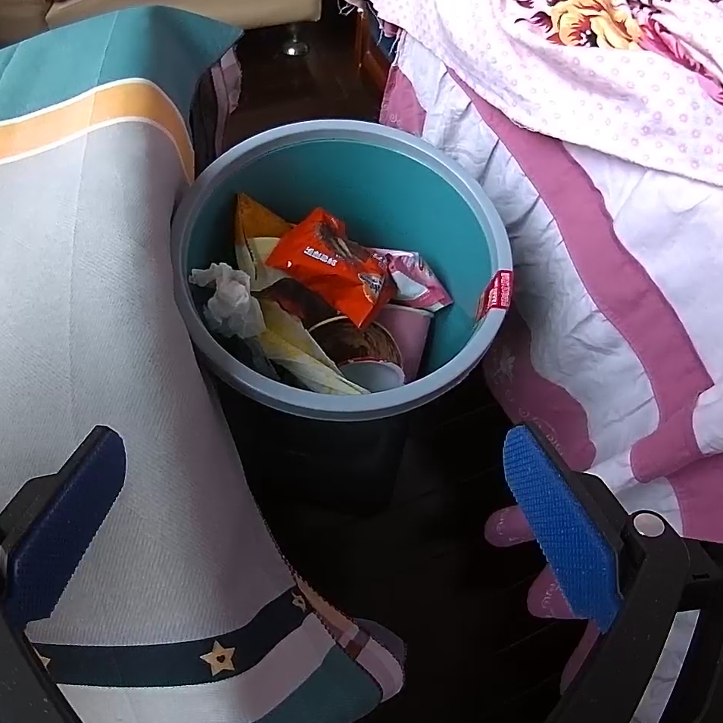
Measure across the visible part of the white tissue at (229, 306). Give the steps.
True size ≈ 5.6 cm
Edges: (214, 264), (241, 338)
Size in pixels = √((241 - 214)² + (338 - 264)²) = 79 px
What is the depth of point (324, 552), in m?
0.588
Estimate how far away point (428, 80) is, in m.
0.502
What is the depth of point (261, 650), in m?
0.166
